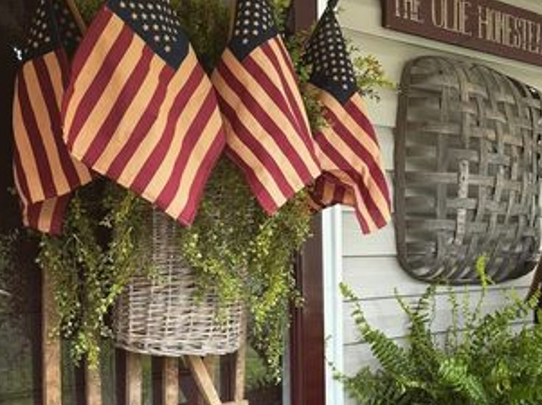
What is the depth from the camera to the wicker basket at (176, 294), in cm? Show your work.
Edge pixels: (158, 212), (158, 357)
Real size across the line of sight: about 30.2 cm
Size in the image = 357 - 212 = 145 px
Focal length: about 840 px
Depth = focal length * real size / size in the image = 840 * 30.2 / 145 = 175.0 cm
